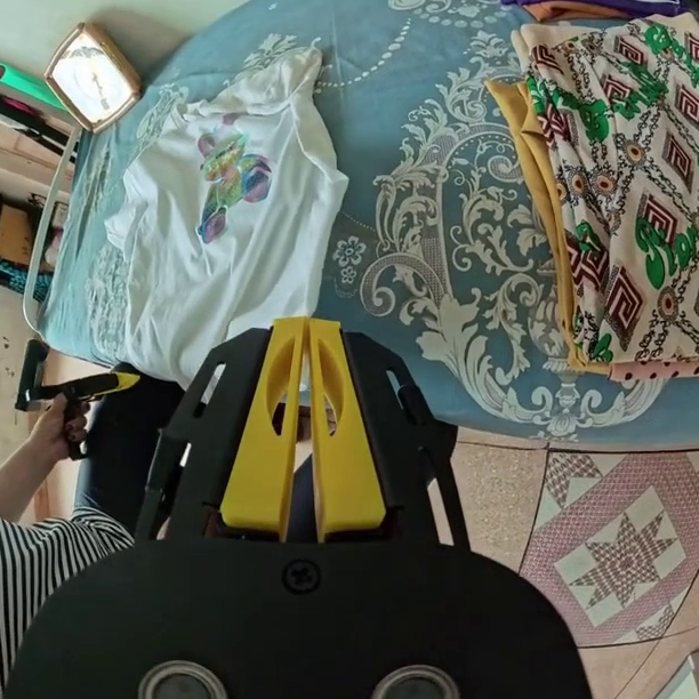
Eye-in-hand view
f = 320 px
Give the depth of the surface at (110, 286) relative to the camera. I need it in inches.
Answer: 24.2
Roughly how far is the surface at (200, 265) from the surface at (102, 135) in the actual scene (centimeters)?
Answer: 103.1
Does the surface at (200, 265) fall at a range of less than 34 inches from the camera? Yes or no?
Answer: yes
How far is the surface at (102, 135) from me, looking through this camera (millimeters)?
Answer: 811
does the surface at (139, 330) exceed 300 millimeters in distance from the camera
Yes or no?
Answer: yes
